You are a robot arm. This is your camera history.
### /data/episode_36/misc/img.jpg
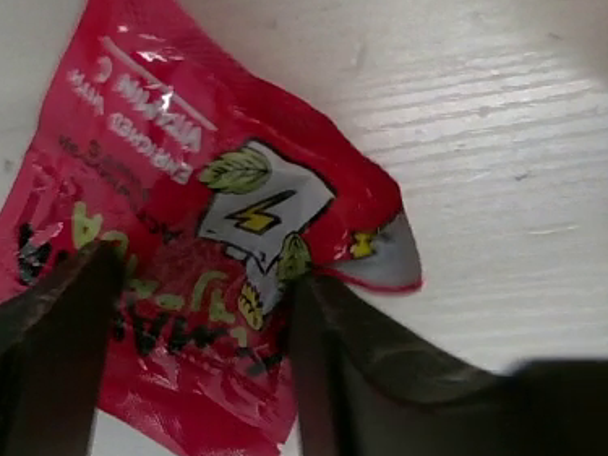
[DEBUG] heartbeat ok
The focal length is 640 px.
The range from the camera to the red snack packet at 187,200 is 12.2 centimetres.
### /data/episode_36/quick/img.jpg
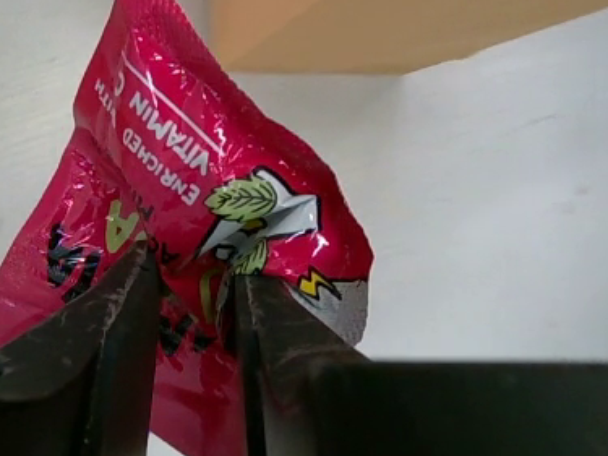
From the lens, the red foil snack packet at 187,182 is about 12.9 centimetres away.
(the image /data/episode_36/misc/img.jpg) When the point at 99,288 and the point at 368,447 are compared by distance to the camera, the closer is the point at 368,447.
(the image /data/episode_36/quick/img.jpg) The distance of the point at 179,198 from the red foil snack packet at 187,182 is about 0.4 centimetres.
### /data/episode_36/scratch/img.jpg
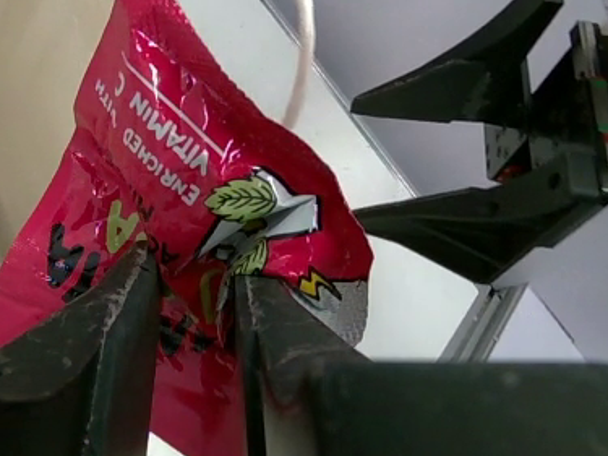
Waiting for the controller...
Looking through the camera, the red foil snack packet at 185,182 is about 13.1 centimetres away.
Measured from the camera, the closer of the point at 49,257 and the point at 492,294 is the point at 49,257.
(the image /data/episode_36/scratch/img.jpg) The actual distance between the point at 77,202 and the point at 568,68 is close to 24.7 centimetres.
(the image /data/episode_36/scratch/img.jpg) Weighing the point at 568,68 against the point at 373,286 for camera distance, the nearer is the point at 568,68.
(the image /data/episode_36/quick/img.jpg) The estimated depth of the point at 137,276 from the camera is 11.6 centimetres.
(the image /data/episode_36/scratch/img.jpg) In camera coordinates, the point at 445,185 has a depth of 74.2 centimetres.
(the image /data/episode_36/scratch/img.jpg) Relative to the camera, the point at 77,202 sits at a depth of 15.3 centimetres.
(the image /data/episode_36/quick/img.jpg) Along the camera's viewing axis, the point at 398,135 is 35.2 centimetres out.
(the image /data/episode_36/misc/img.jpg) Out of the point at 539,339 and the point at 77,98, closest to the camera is the point at 77,98.
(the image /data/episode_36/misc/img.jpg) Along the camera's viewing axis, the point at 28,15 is 12.4 centimetres out.
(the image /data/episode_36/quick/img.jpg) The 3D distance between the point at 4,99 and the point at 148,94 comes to 17.0 centimetres.
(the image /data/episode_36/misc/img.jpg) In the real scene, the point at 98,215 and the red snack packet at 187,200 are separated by 1.9 centimetres, point to point.
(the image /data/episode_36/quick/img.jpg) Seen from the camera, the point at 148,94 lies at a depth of 13.1 centimetres.
